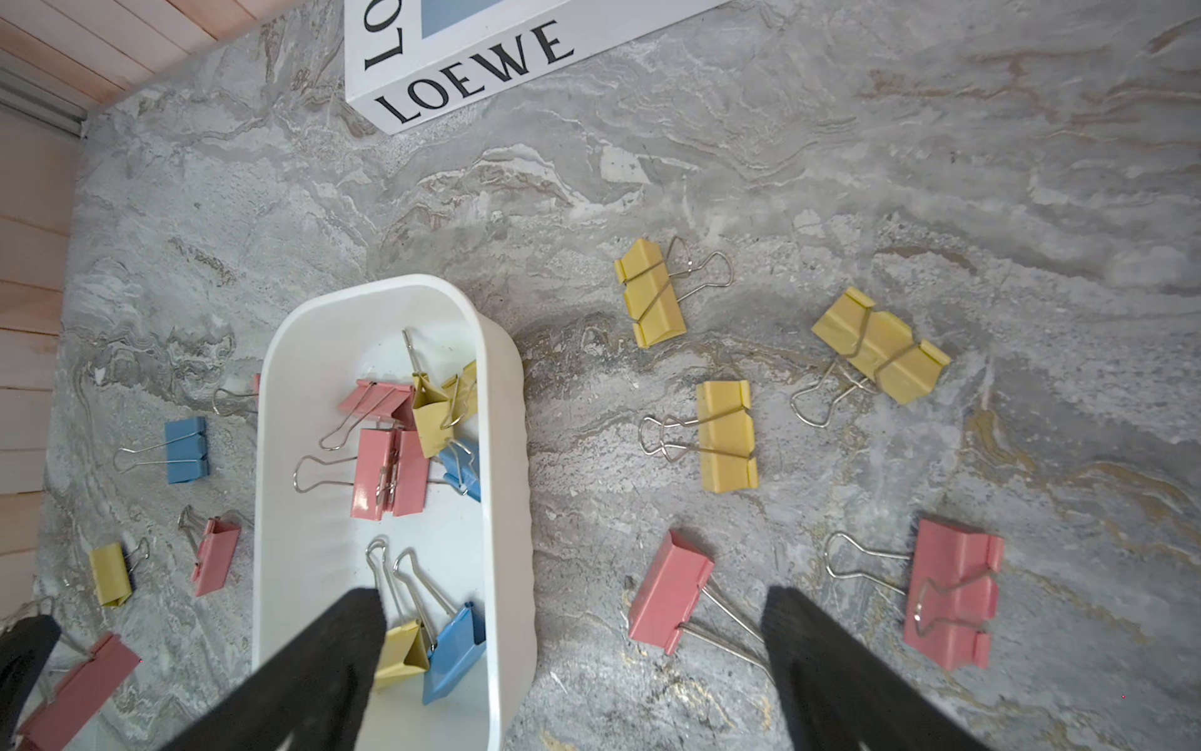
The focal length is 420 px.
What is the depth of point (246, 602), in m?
0.341
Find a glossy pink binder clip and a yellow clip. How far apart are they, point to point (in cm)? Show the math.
Glossy pink binder clip: at (957, 556), depth ~ 17.0 cm
Yellow clip: at (865, 332), depth ~ 18.9 cm
Difference in the image plane ~ 9.0 cm
Depth difference = 18.9 - 17.0 = 1.9 cm
Straight-line distance = sqrt(difference in the image plane**2 + depth difference**2) = sqrt(9.0**2 + 1.9**2) = 9.2 cm
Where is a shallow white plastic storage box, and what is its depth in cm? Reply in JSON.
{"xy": [339, 340], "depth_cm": 28.4}
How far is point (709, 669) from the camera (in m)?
0.215
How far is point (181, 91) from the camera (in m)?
0.448
